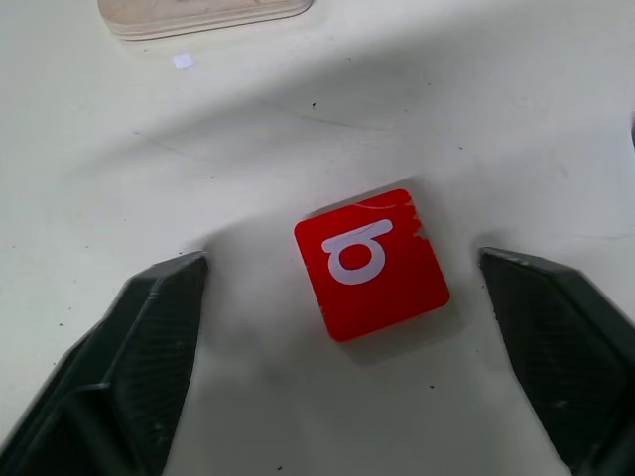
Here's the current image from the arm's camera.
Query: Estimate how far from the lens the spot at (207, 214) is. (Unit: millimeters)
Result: 118 millimeters
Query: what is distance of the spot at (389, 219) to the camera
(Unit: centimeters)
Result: 10.2 centimeters
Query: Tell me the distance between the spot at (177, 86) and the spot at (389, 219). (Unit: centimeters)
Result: 8.1 centimeters
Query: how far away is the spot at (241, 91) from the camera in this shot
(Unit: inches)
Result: 5.0 inches
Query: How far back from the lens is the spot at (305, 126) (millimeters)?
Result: 125 millimeters
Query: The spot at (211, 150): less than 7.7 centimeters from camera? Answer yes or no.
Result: No
